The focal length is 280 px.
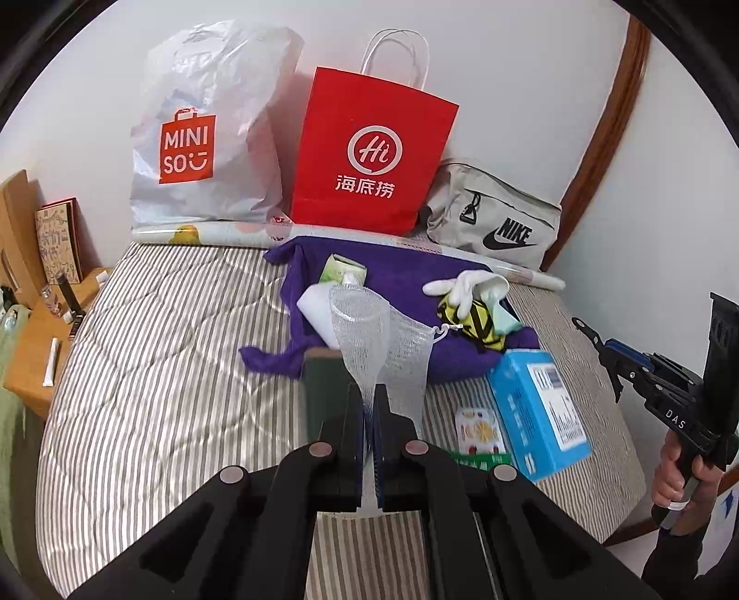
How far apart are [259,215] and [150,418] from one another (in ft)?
1.04

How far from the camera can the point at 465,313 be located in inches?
13.85

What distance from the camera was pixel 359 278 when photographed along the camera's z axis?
14.22 inches

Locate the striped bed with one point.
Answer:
[153,351]

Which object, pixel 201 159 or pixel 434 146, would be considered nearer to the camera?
pixel 201 159

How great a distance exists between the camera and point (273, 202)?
40.7 centimetres

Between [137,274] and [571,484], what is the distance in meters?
0.66

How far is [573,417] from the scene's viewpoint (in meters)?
0.26

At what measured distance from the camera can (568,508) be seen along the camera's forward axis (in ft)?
0.76

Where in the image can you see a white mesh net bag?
(370, 337)

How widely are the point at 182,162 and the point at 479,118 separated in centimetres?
55.5

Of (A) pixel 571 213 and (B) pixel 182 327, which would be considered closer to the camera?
(B) pixel 182 327

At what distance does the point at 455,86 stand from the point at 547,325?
0.51m

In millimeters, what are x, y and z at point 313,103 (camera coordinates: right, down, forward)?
(-72, -307, 308)

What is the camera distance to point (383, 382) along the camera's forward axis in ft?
0.43

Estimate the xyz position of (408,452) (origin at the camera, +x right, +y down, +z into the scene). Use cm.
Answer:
(1.2, 3.7, 7.2)

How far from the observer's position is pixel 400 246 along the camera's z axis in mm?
429

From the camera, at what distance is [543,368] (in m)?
0.30

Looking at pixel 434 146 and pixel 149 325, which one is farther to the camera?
pixel 434 146
